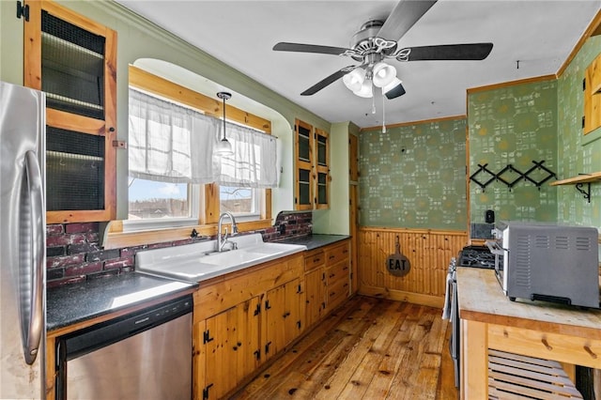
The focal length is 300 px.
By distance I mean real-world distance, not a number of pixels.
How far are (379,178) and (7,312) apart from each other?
413cm

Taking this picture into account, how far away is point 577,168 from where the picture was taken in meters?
2.20

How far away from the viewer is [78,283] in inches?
67.4

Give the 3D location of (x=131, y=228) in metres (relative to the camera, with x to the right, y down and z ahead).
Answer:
(-1.21, 0.20, 2.13)

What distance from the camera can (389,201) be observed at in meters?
4.38

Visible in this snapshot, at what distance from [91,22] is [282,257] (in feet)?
6.65

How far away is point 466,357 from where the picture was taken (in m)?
1.33

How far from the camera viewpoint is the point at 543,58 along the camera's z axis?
7.64 ft

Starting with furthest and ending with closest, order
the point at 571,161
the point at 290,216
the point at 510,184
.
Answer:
1. the point at 290,216
2. the point at 510,184
3. the point at 571,161

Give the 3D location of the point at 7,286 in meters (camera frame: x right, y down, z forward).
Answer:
(-1.00, 0.30, 1.02)

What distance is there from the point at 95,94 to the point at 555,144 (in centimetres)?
359

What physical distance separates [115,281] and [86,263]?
0.65ft

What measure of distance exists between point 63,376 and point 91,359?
103 millimetres

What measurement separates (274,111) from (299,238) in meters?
1.66

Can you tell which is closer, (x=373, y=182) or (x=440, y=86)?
(x=440, y=86)

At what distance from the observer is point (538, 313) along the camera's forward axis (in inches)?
49.5

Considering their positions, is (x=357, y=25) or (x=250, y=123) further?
(x=250, y=123)

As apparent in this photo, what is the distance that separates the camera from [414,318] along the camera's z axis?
3.54m

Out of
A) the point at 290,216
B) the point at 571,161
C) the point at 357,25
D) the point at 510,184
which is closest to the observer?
the point at 357,25

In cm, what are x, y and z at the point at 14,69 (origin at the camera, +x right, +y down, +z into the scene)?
(-124, -57, 129)

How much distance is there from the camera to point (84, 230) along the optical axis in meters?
1.76

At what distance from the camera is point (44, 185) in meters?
1.13

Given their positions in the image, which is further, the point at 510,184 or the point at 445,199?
the point at 445,199
